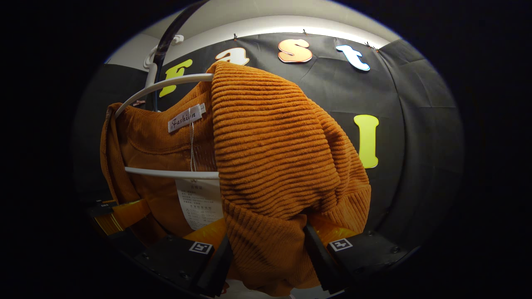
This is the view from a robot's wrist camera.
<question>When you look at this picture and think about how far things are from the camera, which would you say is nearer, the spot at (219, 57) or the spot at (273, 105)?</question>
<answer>the spot at (273, 105)</answer>
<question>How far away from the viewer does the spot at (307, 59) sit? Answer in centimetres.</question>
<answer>approximately 52.5 cm</answer>
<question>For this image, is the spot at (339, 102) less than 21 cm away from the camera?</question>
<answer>no</answer>
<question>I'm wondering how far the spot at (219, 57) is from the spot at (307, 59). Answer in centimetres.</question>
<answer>approximately 52.6 cm</answer>
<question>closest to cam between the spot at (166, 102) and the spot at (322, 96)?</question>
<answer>the spot at (322, 96)</answer>
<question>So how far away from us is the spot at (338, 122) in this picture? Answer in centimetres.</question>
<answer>approximately 50.7 cm</answer>
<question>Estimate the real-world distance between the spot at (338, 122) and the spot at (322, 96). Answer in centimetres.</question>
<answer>approximately 15.8 cm</answer>
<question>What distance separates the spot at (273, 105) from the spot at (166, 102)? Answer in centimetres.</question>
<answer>approximately 90.0 cm</answer>
